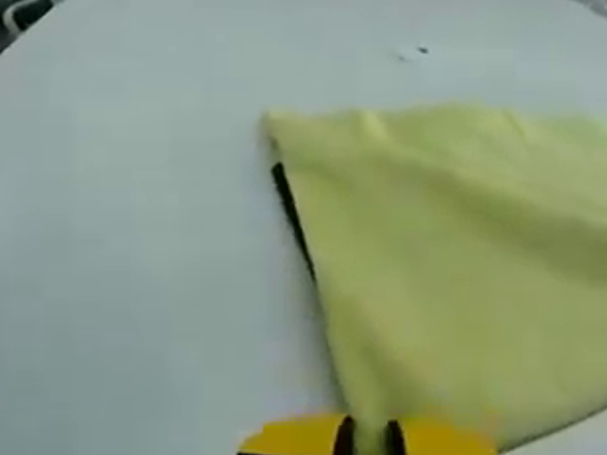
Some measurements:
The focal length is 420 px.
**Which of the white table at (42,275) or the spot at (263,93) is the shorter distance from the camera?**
the white table at (42,275)

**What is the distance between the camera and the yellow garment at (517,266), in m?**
approximately 0.163 metres

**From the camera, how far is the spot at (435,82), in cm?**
approximately 31.4 centimetres

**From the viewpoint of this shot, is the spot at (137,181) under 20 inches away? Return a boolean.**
true

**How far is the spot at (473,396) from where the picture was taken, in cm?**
approximately 12.4 centimetres

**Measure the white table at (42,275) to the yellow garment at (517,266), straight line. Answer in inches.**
approximately 8.5 inches

